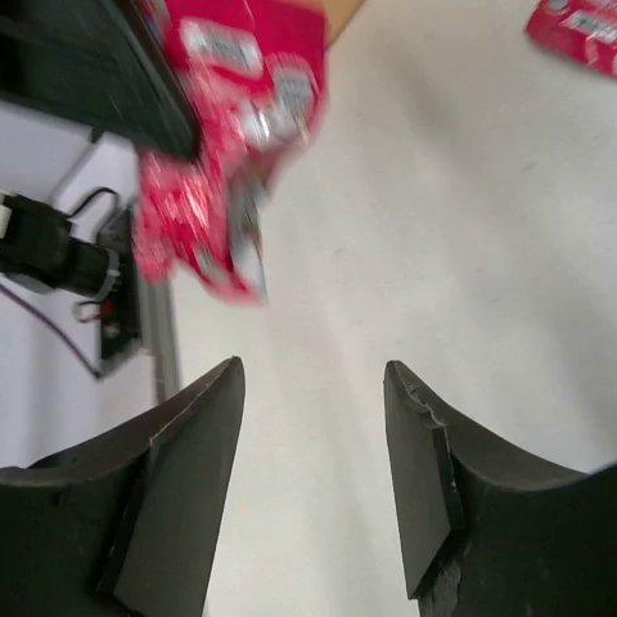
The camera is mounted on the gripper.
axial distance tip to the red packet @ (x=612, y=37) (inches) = 9.2
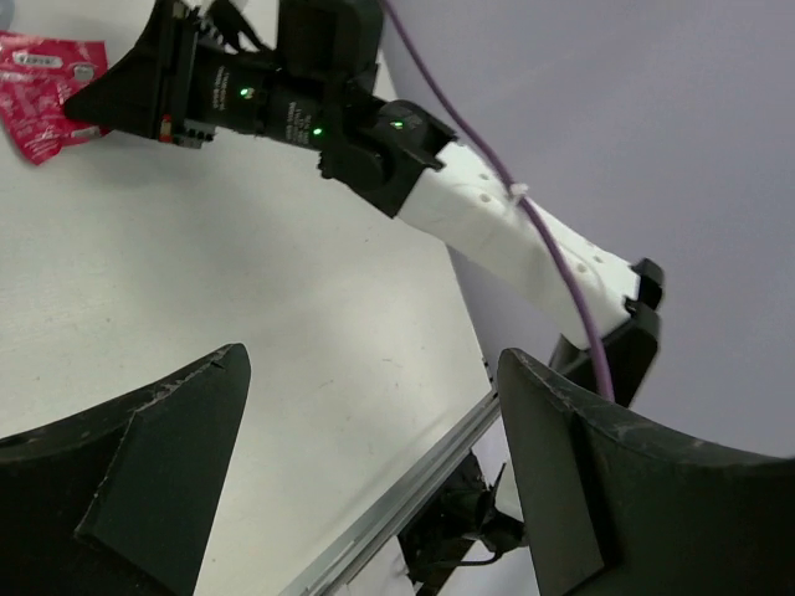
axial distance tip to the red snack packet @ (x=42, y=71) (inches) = 11.8
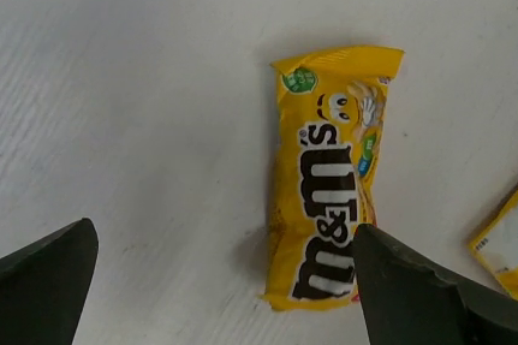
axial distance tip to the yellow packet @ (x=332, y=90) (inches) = 3.1
